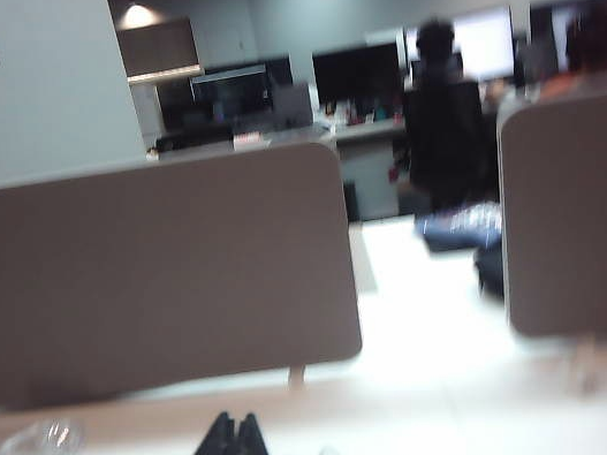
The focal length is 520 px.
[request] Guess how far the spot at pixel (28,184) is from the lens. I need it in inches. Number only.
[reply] 26.3
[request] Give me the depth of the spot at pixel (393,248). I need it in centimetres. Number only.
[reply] 124.3
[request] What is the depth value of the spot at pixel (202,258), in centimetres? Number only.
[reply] 69.2
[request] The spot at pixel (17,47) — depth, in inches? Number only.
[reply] 72.9
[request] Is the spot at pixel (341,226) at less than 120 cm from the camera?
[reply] yes
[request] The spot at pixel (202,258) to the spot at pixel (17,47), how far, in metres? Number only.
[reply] 1.609
